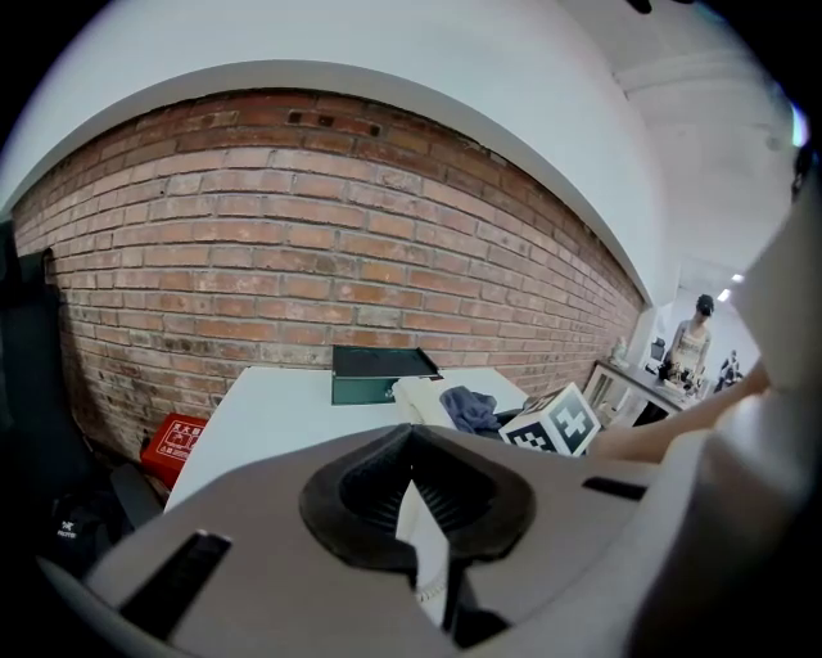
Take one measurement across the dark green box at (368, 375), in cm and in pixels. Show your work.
Actual size ≈ 22.1 cm
Edge pixels: (333, 375), (433, 375)
Size in the image = 433 - 333 = 100 px
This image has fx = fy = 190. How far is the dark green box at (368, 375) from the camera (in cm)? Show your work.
Depth = focal length · actual size / size in the image = 190 · 22.1 / 100 = 42.0 cm
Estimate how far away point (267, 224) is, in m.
0.348
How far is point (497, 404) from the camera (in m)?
0.496
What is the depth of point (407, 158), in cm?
39.2
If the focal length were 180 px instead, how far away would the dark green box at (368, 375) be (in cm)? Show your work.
Depth = focal length · actual size / size in the image = 180 · 22.1 / 100 = 39.8 cm
